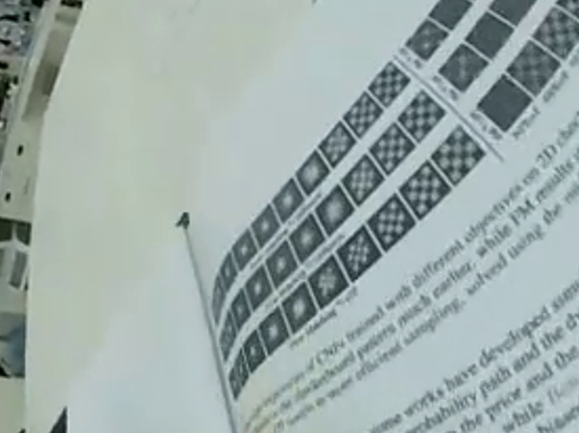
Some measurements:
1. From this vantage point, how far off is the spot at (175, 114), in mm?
about 217 mm
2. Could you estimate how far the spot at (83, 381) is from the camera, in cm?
about 25.5 cm
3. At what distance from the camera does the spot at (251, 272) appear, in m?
about 0.124 m
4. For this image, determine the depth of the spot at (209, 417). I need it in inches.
about 4.9 in
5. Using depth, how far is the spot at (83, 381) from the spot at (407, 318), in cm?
about 25.0 cm
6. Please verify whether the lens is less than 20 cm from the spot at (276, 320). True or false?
true
